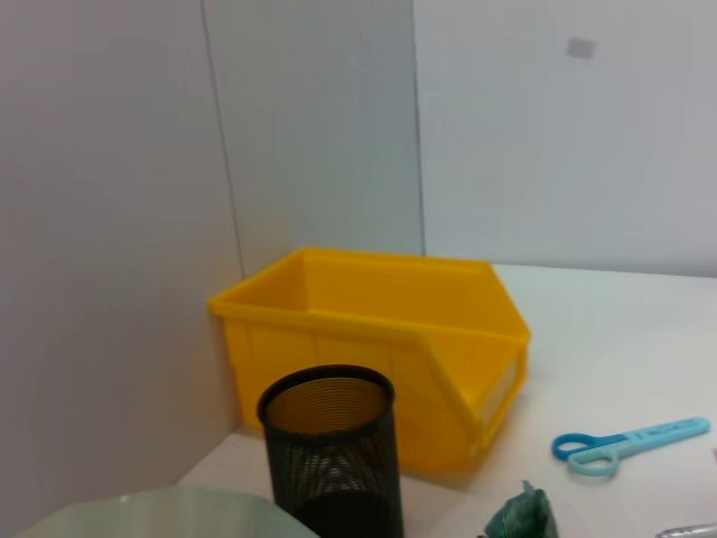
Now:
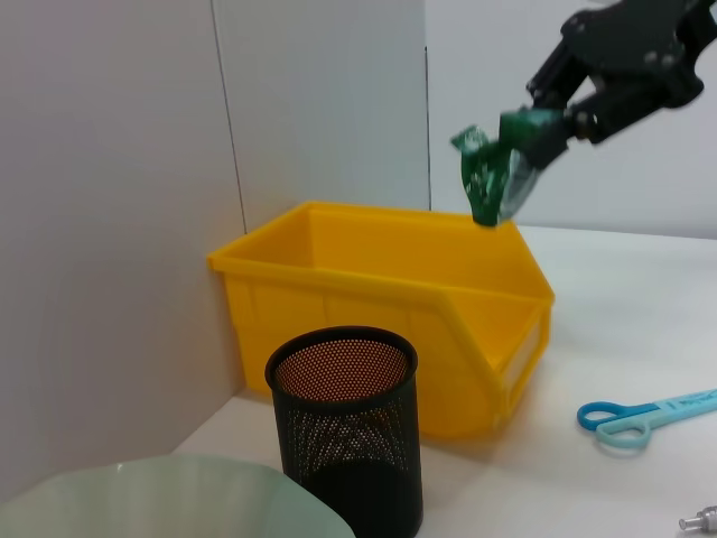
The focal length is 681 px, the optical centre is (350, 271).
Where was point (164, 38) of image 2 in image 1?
[165, 108]
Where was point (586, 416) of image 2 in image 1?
[559, 447]
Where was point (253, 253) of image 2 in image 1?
[249, 298]
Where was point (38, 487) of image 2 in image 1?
[50, 518]
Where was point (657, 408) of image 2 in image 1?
[625, 438]
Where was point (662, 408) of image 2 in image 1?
[631, 438]
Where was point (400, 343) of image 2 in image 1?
[380, 380]
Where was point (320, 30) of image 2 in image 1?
[311, 91]
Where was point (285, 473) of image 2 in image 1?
[276, 503]
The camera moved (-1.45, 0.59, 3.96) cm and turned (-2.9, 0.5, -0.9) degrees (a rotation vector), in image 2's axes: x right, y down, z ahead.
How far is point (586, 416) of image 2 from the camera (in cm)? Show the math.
Same point in image 1: (559, 447)
Lens distortion: small
With the camera's turn undone = (559, 447) rotated by (2.9, -0.5, 0.9) degrees = (548, 413)
Parallax in x = 548 - 586 = -38 px
Pixels from centre = 548 - 350 = 198 px
Depth = (focal length * move right - pixels from centre * move ahead) / parallax = (681 * (-1.45) - 198 * 3.96) / (-38) = (-987.45 - 784.08) / (-38) = -1771.53 / (-38) = 46.6 cm
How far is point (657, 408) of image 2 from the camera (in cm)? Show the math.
Same point in image 1: (625, 438)
Lens distortion: small
With the camera's turn undone = (625, 438) rotated by (2.9, -0.5, 0.9) degrees = (613, 406)
Parallax in x = 613 - 657 = -44 px
Pixels from centre = 613 - 350 = 263 px
Depth = (focal length * move right - pixels from centre * move ahead) / parallax = (681 * (-1.45) - 263 * 3.96) / (-44) = (-987.45 - 1041.48) / (-44) = -2028.93 / (-44) = 46.1 cm
